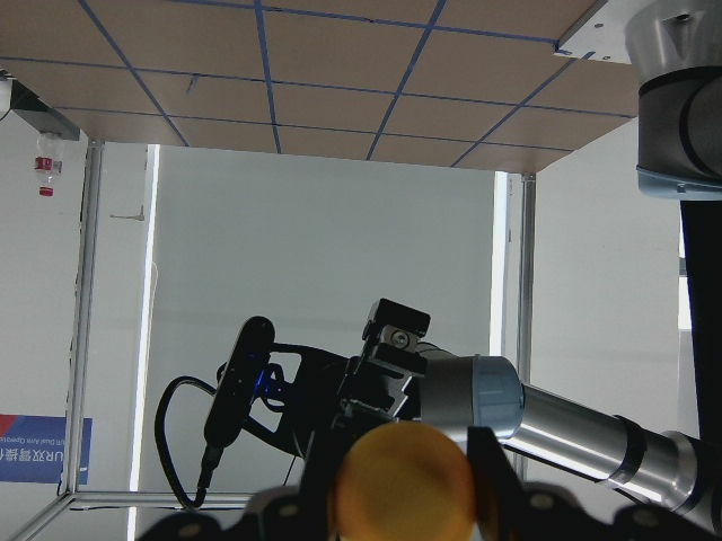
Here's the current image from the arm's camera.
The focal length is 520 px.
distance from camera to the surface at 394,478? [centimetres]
14.3 centimetres.
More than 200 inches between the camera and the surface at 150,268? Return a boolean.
False
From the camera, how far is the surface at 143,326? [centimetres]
217.0 centimetres.
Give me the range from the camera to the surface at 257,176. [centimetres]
224.3 centimetres.
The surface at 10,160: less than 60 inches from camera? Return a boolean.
False
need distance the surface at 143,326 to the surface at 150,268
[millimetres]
241 millimetres.
